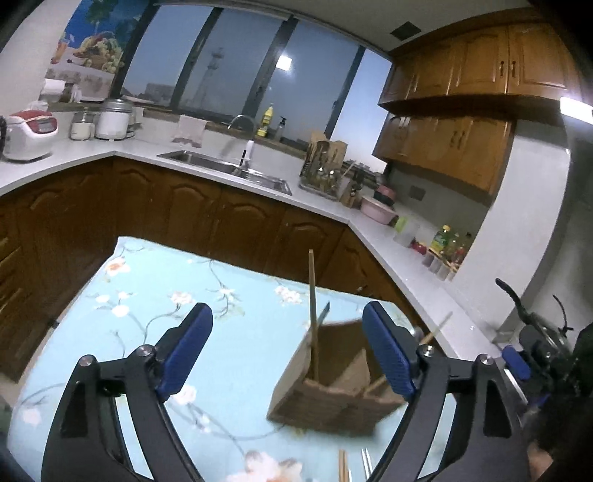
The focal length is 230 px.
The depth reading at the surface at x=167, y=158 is 1.101 m.
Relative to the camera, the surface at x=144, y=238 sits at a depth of 1.193 m.
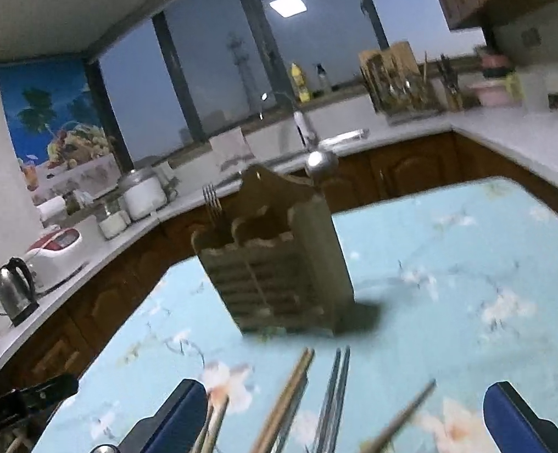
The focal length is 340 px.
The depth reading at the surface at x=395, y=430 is 0.196 m.
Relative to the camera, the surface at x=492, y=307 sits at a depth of 0.263 m.
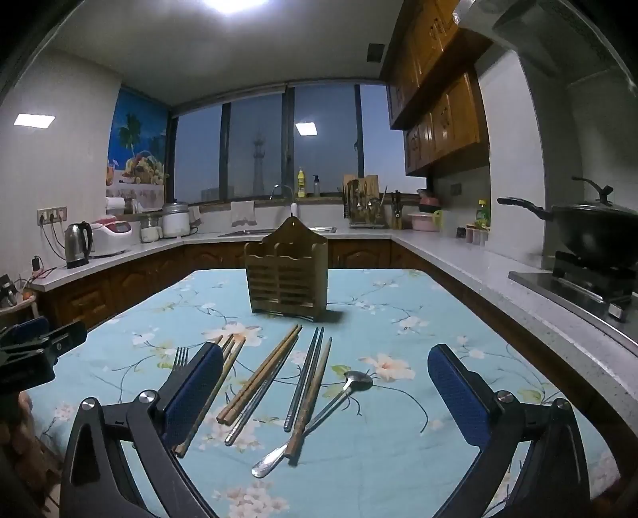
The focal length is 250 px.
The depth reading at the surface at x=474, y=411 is 0.062 m.
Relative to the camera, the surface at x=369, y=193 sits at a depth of 1.749 m.
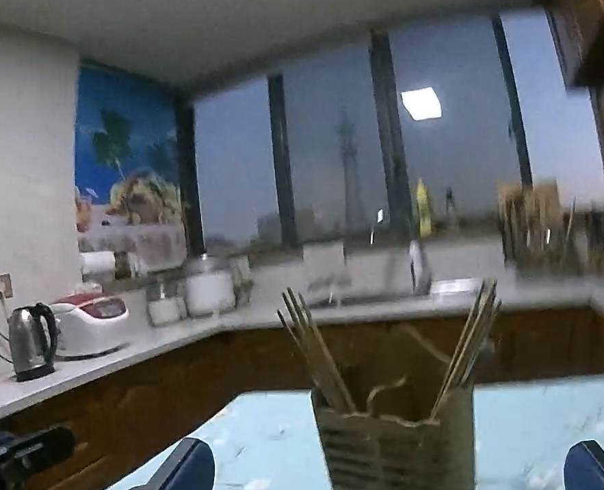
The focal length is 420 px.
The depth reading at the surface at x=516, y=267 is 1.571 m.
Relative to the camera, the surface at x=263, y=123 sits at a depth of 2.504 m.
